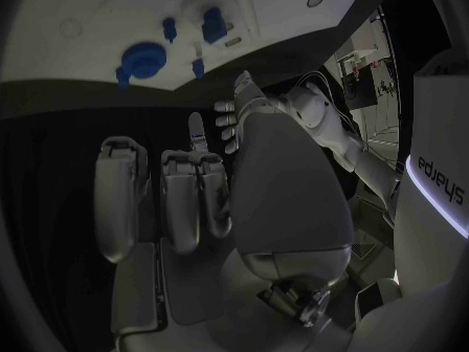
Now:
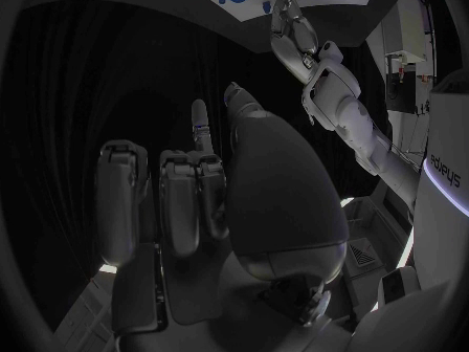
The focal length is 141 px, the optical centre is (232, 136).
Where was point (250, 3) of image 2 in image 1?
[171, 69]
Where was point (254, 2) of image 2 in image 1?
[178, 65]
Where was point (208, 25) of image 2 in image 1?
[134, 104]
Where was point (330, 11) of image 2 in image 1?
[288, 45]
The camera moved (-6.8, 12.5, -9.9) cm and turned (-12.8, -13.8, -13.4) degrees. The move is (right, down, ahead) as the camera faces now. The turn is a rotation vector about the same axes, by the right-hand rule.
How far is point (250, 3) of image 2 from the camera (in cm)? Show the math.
Same point in image 1: (171, 69)
Lens distortion: too large to triangulate
Estimated depth ≈ 31.4 cm
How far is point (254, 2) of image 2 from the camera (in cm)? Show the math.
Same point in image 1: (178, 65)
Lens distortion: too large to triangulate
Estimated depth ≈ 30.8 cm
